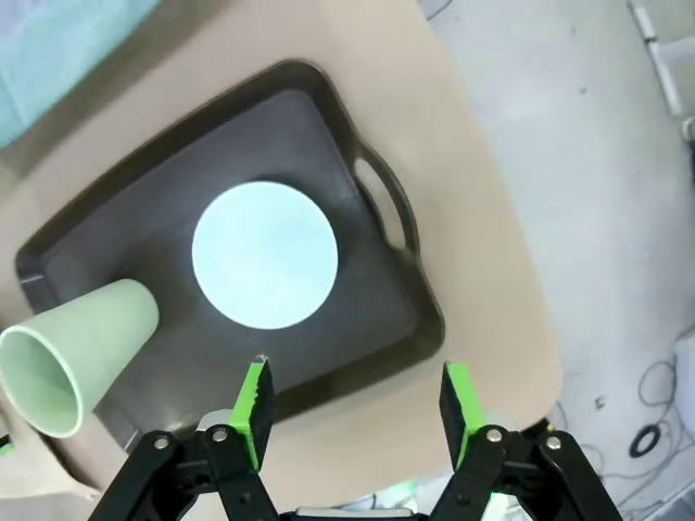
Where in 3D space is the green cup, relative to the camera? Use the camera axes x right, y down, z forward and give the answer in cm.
(-18.1, 5.7, 20.0)
